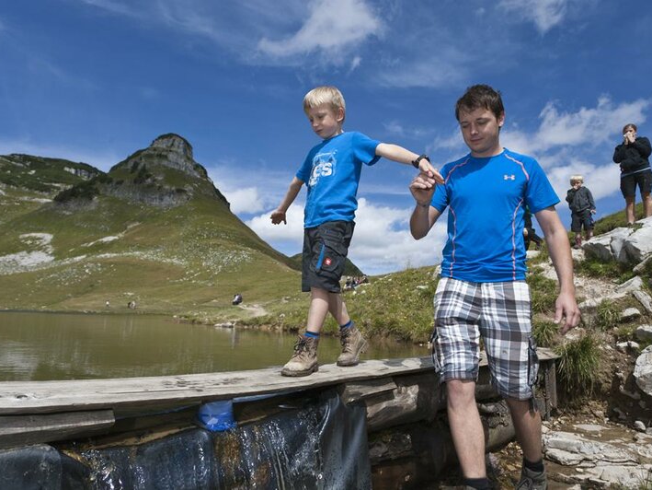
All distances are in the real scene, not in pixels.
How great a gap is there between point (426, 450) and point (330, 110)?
369 centimetres

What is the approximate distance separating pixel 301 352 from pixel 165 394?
4.27 ft

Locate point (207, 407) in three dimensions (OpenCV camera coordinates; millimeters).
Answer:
(-902, 1245, 3402)

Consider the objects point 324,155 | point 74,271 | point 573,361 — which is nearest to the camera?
point 324,155

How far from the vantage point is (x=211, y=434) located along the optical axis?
3.30 metres

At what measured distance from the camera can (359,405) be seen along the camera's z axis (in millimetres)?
3959

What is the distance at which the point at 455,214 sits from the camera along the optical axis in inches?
152

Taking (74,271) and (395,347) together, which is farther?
(74,271)

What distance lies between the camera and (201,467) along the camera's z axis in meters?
3.17

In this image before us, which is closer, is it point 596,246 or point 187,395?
point 187,395

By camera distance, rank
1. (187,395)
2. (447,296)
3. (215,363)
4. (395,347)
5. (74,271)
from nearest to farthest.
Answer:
(187,395)
(447,296)
(215,363)
(395,347)
(74,271)

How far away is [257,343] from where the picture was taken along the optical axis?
44.9ft

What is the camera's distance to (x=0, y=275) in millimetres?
82961

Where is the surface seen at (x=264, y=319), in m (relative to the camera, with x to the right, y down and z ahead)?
(-3.09, 3.77, 22.38)

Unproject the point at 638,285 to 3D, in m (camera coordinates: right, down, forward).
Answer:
(5.46, 0.71, 7.23)

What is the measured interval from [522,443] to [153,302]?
59258 mm

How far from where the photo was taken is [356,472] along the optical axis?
373cm

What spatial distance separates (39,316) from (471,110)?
32.3 m

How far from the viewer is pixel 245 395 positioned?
329cm

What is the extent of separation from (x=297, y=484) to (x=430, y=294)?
10766 mm

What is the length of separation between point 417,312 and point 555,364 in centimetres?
692

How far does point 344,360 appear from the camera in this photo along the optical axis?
172 inches

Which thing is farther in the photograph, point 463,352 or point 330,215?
point 330,215
